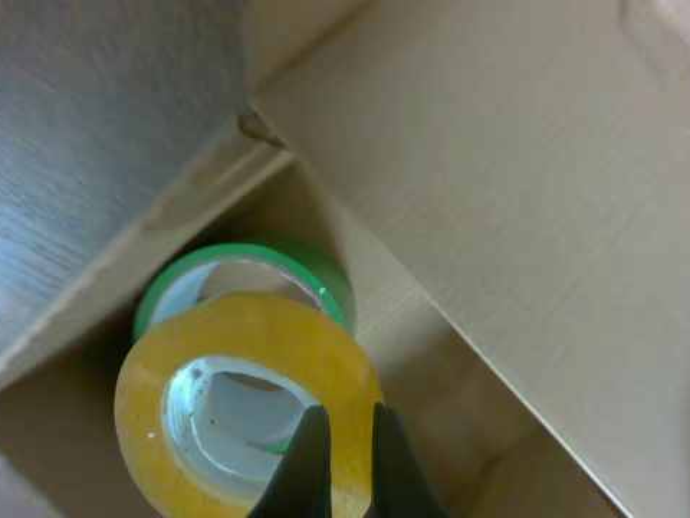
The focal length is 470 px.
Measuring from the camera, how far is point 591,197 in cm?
14.3

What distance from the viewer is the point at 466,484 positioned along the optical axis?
0.248 m

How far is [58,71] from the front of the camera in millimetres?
226

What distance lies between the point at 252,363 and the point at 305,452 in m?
0.028

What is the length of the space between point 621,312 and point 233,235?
0.560 feet

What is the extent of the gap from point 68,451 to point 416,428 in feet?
0.519

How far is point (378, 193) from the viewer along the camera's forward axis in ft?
0.423

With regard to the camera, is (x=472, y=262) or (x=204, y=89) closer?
(x=472, y=262)

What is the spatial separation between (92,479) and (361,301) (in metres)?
0.134

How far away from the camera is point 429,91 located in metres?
0.134

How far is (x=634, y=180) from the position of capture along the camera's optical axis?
147mm

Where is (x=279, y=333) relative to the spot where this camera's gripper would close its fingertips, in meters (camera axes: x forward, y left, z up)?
(0.001, 0.015, 0.019)

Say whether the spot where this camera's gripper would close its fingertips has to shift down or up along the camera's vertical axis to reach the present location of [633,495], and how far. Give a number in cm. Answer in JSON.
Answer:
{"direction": "down", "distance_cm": 3.7}

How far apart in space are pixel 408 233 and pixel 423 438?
0.155 metres

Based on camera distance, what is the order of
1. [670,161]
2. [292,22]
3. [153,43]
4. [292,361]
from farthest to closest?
[153,43]
[670,161]
[292,22]
[292,361]

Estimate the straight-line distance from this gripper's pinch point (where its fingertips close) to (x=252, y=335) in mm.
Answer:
28

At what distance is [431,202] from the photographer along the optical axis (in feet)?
0.433

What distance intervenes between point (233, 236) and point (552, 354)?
15.7cm

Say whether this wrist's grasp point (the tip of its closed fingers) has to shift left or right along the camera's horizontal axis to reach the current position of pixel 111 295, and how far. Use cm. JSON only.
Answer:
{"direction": "left", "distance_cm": 8.7}

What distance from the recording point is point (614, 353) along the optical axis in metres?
0.140

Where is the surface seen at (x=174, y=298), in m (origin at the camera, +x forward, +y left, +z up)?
(0.196, 0.071, -0.016)

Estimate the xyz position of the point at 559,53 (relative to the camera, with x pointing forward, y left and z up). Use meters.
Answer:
(0.145, -0.068, 0.065)

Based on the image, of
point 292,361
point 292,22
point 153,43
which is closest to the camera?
point 292,361

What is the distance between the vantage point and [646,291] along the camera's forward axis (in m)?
0.144

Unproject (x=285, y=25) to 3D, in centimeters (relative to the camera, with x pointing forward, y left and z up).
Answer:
(12.3, 1.6, 6.2)

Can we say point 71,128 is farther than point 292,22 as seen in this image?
Yes
